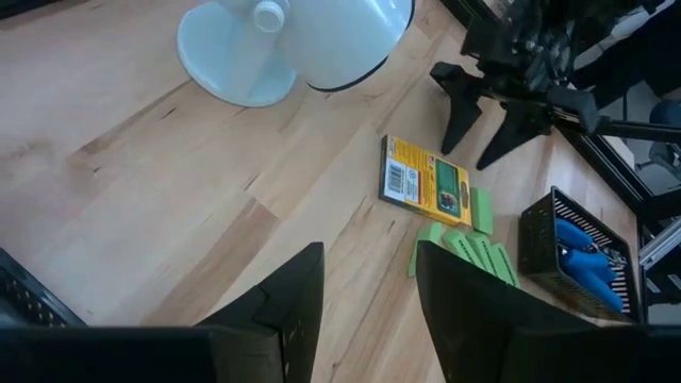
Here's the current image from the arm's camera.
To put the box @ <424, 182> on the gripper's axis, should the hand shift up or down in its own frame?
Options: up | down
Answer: down
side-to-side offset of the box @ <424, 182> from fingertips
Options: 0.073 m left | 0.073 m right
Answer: 0.073 m right
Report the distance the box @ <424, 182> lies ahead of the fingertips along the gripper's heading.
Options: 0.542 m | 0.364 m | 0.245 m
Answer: 0.245 m
